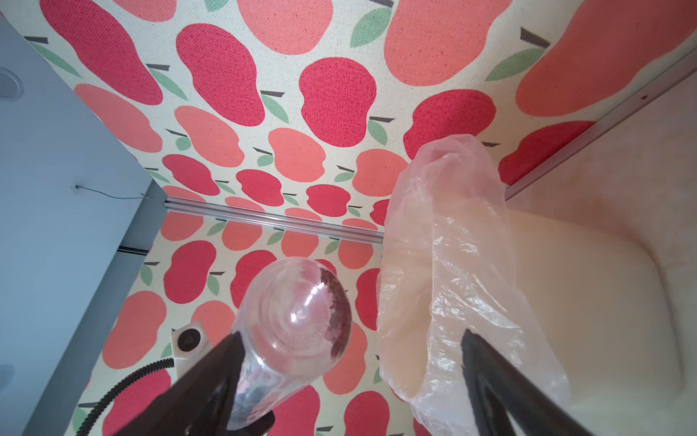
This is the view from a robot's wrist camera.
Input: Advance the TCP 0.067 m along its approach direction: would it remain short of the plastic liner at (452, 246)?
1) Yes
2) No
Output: 1) Yes
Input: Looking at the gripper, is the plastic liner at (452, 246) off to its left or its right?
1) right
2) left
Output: 1) right
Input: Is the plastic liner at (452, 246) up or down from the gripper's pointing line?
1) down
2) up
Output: 1) down
